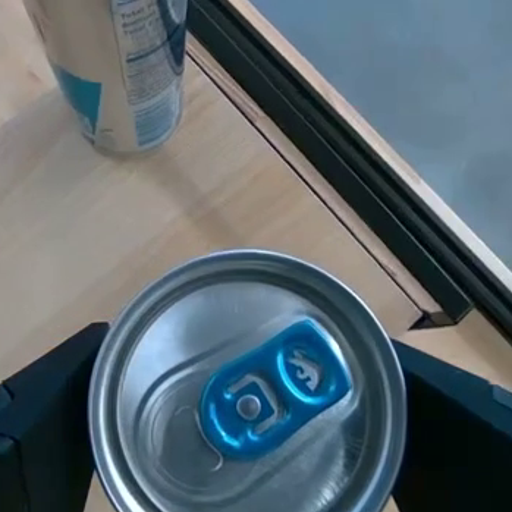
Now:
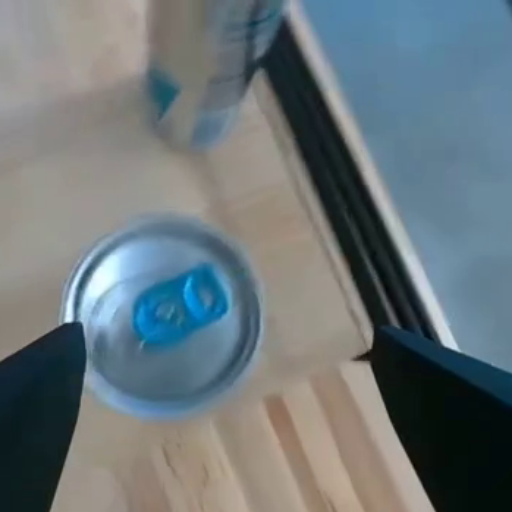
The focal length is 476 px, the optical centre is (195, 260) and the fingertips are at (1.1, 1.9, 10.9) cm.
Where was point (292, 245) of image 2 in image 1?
[296, 218]
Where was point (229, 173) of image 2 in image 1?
[197, 164]
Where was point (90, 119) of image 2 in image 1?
[22, 155]
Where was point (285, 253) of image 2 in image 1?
[293, 232]
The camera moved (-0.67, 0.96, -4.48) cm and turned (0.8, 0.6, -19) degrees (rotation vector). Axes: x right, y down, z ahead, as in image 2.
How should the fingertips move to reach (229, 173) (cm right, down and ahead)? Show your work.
In image 1: (197, 164)
Lens distortion: small
Corrected for the turn = (197, 164) rotated by (-0.8, -0.6, 19) degrees = (222, 176)
Parallax in x = 222 - 229 = -7 px, too small to triangulate
Depth by eye: about 27.4 cm
Right of the camera = (x - centre x) * depth / focal length = (229 - 195) * 27.4 / 476 = 2.0 cm
Down from the camera = (y - centre y) * depth / focal length = (173 - 260) * 27.4 / 476 = -5.0 cm
From the fingertips = (right, down, depth) - fingertips = (2.0, -5.0, 27.4) - (1.1, 1.9, 10.9) = (0.9, -6.9, 16.5) cm
Between the fingers? no
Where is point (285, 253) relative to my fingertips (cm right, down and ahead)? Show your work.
In image 1: (293, 232)
Lens distortion: small, but the shift is too small to rely on once the turn is undone
Depth by eye: about 27.0 cm
Right of the camera = (x - centre x) * depth / focal length = (285 - 195) * 27.0 / 476 = 5.1 cm
Down from the camera = (y - centre y) * depth / focal length = (253 - 260) * 27.0 / 476 = -0.4 cm
From the fingertips = (right, down, depth) - fingertips = (5.1, -0.4, 27.0) - (1.1, 1.9, 10.9) = (4.0, -2.3, 16.1) cm
Between the fingers? no
